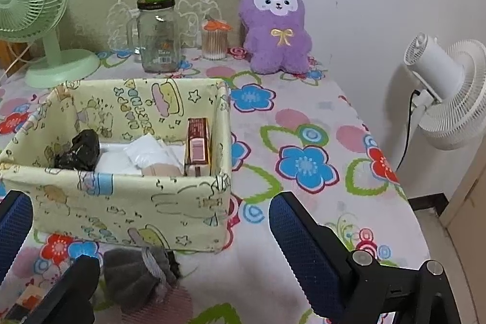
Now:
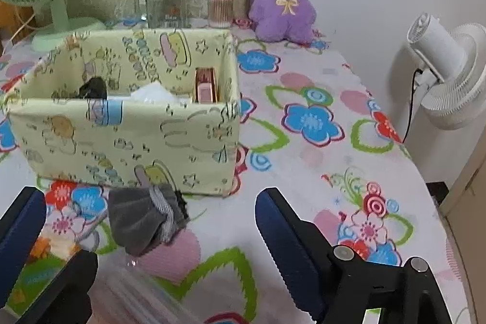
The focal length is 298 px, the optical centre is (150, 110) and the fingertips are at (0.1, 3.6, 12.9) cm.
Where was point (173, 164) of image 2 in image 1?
[166, 228]
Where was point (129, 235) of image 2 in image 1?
[123, 298]
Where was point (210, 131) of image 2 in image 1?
[200, 202]
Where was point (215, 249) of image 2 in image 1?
[207, 305]
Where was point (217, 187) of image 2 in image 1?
[209, 245]
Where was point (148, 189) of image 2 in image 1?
[141, 253]
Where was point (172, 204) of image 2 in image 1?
[164, 269]
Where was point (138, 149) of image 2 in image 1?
[130, 215]
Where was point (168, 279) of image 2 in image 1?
out of view
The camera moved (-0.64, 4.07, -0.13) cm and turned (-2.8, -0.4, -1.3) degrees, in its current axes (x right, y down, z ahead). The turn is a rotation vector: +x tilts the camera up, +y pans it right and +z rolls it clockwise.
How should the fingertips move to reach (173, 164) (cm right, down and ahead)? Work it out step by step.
Same point in image 1: (166, 228)
Lens distortion: too large to triangulate
Depth ≈ 23.2 cm
Right of the camera = (x - centre x) · depth / focal length = (173 - 150) · 23.2 / 298 = 1.8 cm
Down from the camera = (y - centre y) · depth / focal length = (164 - 110) · 23.2 / 298 = 4.2 cm
From the fingertips = (right, down, depth) - fingertips = (1.8, 4.2, 23.2) - (0.1, 3.6, 12.9) = (1.7, 0.6, 10.3) cm
Between the fingers? no
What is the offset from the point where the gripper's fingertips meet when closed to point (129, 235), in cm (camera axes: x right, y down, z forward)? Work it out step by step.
Same point in image 1: (123, 298)
Lens distortion: too large to triangulate
Depth ≈ 19.8 cm
Right of the camera ≈ -1.5 cm
Down from the camera ≈ 8.9 cm
From the fingertips = (right, down, depth) - fingertips = (-1.5, 8.9, 19.8) - (0.1, 3.6, 12.9) = (-1.6, 5.3, 6.9) cm
Between the fingers? no
